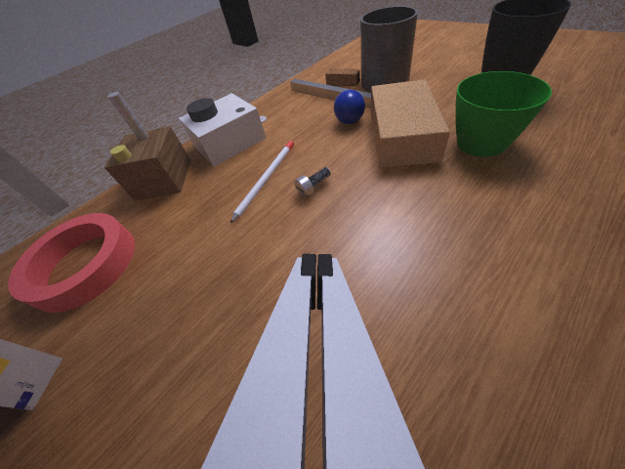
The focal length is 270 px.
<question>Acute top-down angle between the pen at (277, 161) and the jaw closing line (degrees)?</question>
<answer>67</answer>
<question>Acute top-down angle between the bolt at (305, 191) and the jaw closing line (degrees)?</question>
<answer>40</answer>
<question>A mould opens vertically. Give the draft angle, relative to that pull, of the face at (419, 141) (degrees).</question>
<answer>0</answer>
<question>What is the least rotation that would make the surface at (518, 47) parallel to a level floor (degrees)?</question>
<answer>83</answer>
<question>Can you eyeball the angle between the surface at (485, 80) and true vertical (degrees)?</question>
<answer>8</answer>
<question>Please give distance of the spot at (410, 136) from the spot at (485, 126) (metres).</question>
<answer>0.070</answer>
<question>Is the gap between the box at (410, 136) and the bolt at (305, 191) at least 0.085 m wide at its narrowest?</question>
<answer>No.</answer>
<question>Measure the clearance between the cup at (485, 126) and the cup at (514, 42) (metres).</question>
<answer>0.051</answer>
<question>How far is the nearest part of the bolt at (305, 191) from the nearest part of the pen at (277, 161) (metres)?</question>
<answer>0.043</answer>
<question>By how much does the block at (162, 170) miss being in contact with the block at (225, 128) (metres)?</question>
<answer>0.018</answer>
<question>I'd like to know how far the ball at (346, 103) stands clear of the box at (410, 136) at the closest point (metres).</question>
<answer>0.009</answer>
